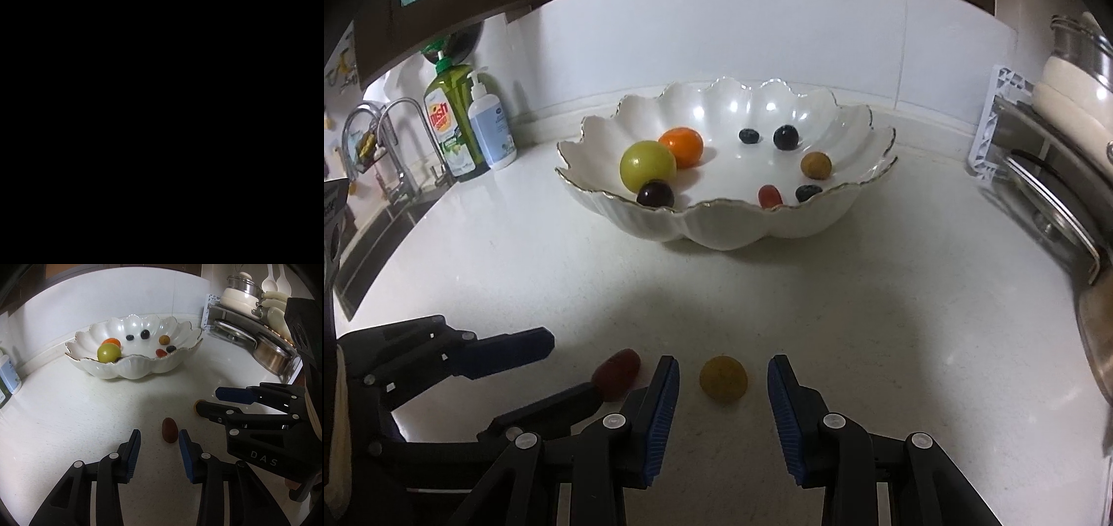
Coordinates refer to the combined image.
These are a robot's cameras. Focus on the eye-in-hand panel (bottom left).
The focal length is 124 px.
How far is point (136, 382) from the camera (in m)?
0.208
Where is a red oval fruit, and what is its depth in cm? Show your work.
Location: (170, 430)
Endpoints: (170, 417), (170, 443)
Apparent span = 443 - 417 = 26 px
True span ≈ 3.1 cm
Distance from the camera = focal length · true span / apparent span = 124 · 3.1 / 26 = 14.8 cm
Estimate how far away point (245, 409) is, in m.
0.177
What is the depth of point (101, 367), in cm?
14.5
